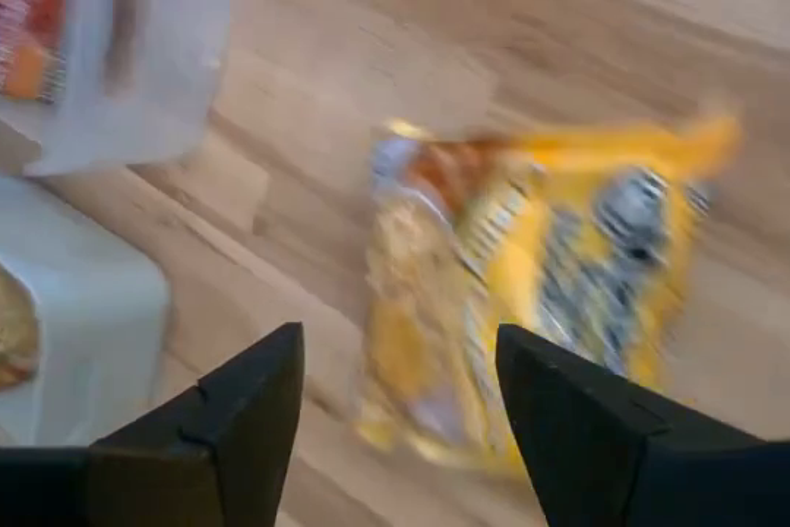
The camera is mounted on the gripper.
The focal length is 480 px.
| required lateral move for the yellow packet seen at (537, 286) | right |
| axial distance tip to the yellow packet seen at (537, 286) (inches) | 2 |
